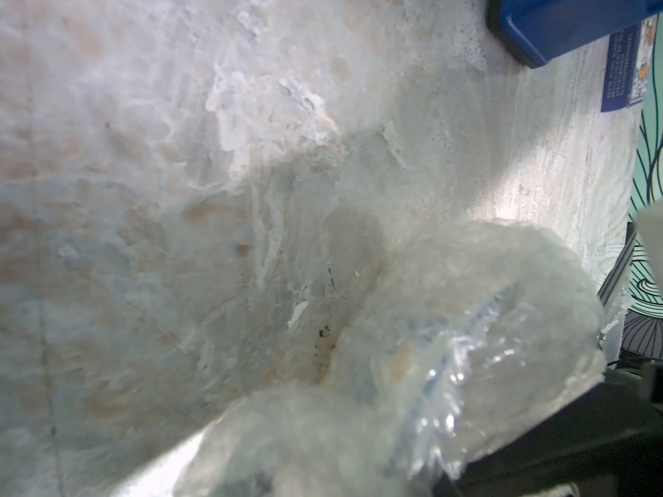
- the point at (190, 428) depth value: 93 mm
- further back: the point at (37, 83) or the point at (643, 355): the point at (643, 355)
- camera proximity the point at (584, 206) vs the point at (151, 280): the point at (151, 280)
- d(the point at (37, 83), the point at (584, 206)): 421 mm
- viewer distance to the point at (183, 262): 85 mm
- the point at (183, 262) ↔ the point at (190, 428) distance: 54 mm
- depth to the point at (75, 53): 65 mm
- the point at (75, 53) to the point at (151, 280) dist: 54 mm
